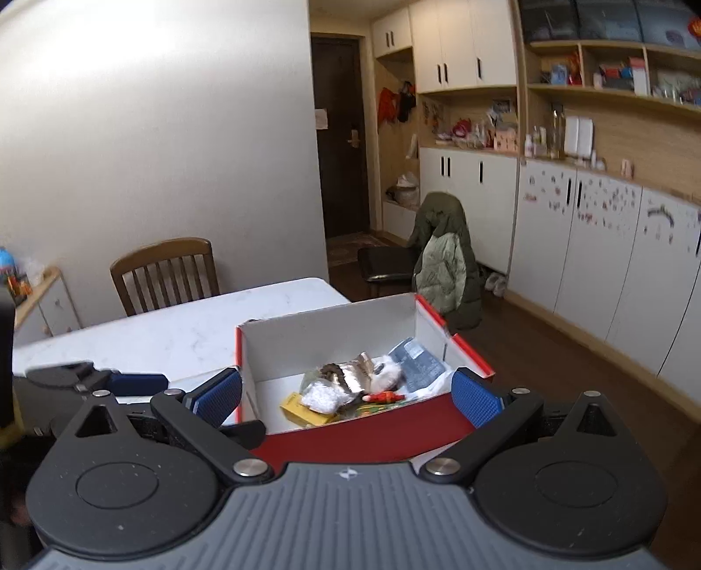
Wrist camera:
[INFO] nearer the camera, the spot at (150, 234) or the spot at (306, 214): spot at (150, 234)
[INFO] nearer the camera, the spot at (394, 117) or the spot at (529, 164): spot at (529, 164)
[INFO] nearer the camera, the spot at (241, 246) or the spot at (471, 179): spot at (241, 246)
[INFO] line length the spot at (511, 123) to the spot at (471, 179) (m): 0.53
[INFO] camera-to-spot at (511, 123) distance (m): 1.88
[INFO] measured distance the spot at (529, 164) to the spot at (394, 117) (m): 1.70
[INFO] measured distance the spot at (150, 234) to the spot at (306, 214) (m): 0.72
